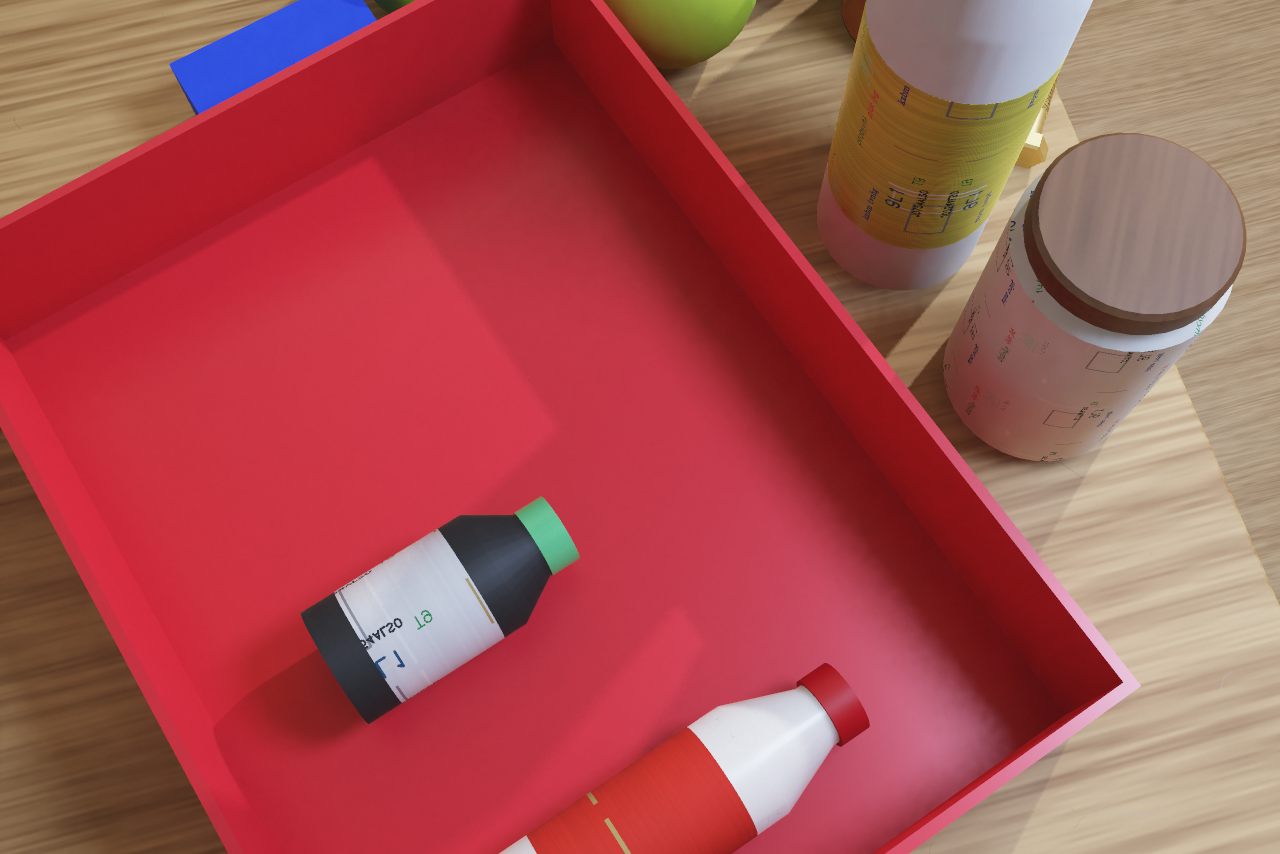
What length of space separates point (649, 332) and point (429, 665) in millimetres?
183

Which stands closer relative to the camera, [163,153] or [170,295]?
[163,153]

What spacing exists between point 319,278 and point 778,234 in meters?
0.215

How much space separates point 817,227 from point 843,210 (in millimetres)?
45

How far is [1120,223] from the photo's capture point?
49.1 centimetres

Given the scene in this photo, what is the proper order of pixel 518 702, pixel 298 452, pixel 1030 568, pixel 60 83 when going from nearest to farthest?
pixel 1030 568 → pixel 518 702 → pixel 298 452 → pixel 60 83

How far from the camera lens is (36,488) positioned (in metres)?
0.528

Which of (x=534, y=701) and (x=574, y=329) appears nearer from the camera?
(x=534, y=701)

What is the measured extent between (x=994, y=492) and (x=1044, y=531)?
0.027 metres

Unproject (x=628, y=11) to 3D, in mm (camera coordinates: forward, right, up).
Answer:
(627, -5, 186)

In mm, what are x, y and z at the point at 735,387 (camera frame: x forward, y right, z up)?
(621, 42, 18)

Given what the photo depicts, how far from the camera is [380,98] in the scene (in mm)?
642

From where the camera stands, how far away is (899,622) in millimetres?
584

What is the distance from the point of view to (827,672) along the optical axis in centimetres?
54.1

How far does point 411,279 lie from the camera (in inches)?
25.17

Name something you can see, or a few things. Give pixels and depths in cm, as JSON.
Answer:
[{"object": "bottle", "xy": [711, 777], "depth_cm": 51.4}]

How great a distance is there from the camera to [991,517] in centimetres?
52.8

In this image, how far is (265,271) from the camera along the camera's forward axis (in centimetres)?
64.1
